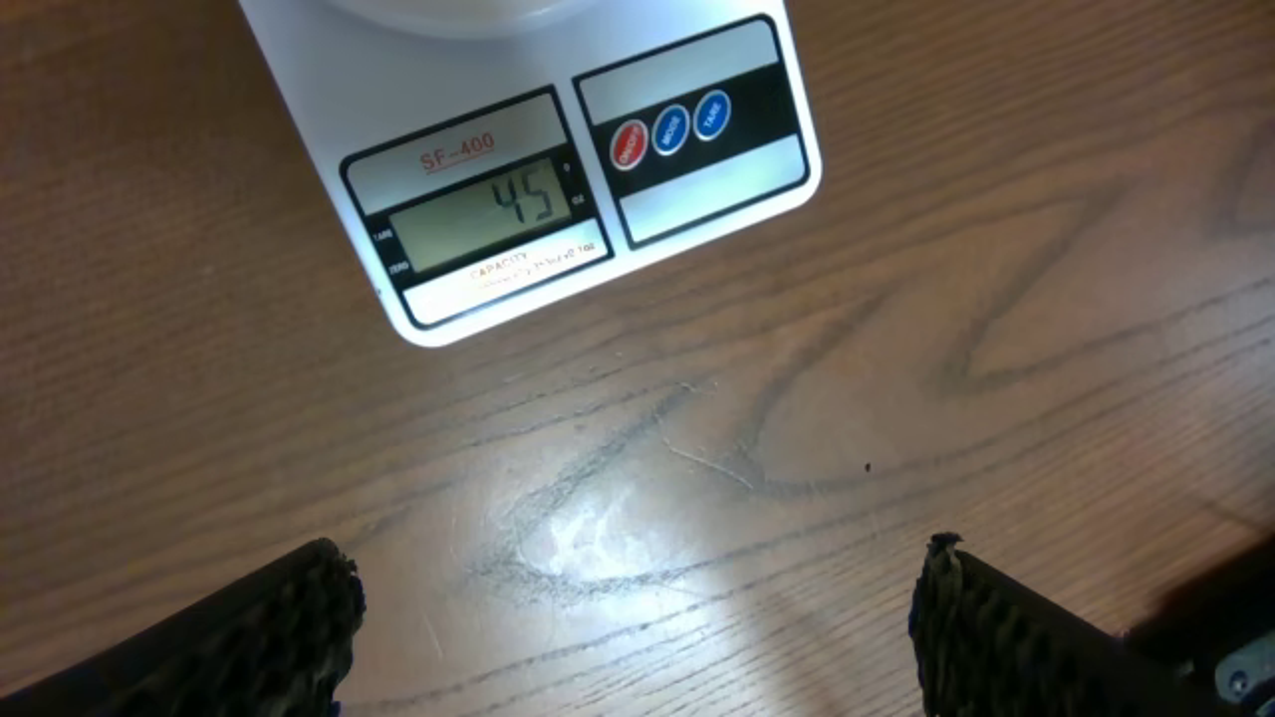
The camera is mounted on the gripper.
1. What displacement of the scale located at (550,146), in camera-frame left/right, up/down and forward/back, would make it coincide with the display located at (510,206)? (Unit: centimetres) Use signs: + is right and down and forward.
-1.2, +1.8, +0.2
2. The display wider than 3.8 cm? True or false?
False.
